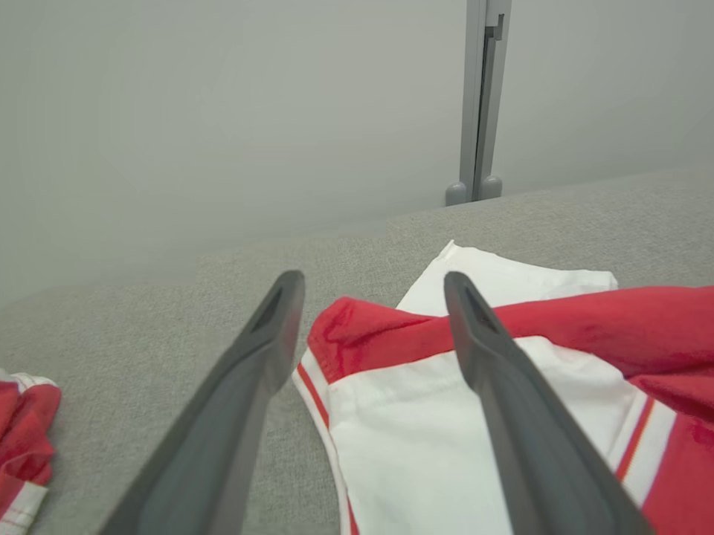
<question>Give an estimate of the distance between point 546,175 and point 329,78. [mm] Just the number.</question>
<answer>437</answer>
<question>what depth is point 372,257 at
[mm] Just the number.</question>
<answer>318</answer>
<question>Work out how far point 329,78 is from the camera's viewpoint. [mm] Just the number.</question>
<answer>527</answer>
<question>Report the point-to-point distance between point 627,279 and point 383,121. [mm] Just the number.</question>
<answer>432</answer>
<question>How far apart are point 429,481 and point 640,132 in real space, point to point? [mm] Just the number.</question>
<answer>764</answer>
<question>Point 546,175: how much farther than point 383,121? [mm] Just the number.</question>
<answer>96</answer>
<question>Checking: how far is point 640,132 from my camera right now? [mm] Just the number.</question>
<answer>627</answer>
